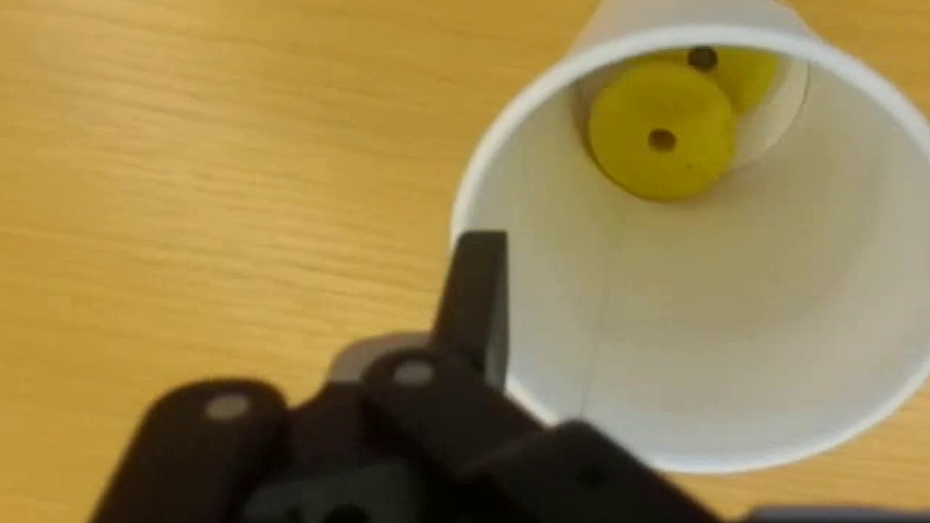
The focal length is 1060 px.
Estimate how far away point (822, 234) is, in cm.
23.7
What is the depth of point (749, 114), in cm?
28.5
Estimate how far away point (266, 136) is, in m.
0.298
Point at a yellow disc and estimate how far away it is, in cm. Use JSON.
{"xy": [660, 120], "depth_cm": 26.5}
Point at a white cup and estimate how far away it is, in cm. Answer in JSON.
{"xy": [736, 315], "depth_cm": 22.6}
